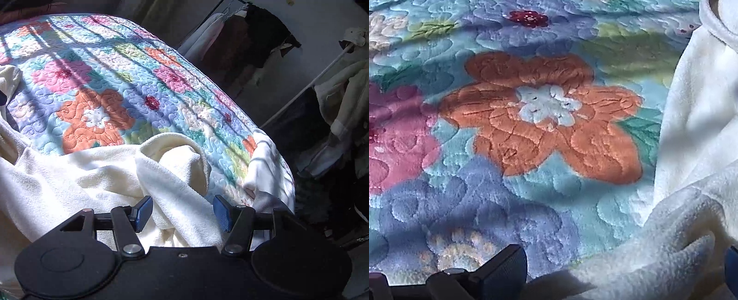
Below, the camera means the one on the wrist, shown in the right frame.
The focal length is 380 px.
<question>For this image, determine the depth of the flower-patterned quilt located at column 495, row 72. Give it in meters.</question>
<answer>The flower-patterned quilt located at column 495, row 72 is at a depth of 0.357 m.</answer>
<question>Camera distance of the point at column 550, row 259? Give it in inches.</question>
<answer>The z-distance from the camera to the point at column 550, row 259 is 9.0 in.</answer>
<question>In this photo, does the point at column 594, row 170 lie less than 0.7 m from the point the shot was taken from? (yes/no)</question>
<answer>Yes.</answer>
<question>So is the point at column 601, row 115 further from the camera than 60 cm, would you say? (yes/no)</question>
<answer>No.</answer>
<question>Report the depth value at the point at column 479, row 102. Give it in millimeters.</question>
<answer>The distance from the camera to the point at column 479, row 102 is 325 mm.</answer>
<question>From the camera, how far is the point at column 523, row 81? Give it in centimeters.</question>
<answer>The point at column 523, row 81 has a depth from the camera of 35.1 cm.</answer>
